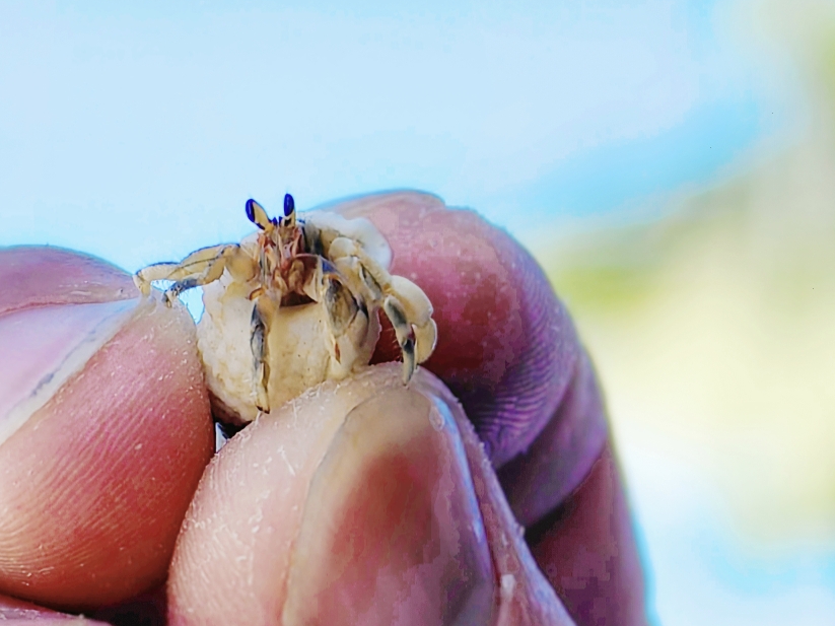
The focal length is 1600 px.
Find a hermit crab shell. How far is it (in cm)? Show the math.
Location: (284, 335)
Edge pixels: (211, 393), (388, 246)
Apparent size = √((388 − 211)² + (393 − 246)²) = 230 px
True size ≈ 1.0 cm
Depth = focal length × true size ÷ apparent size = 1600 × 1.0 ÷ 230 = 7.0 cm
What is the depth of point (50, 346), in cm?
7.1
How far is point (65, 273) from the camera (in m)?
0.075
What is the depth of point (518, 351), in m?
0.086
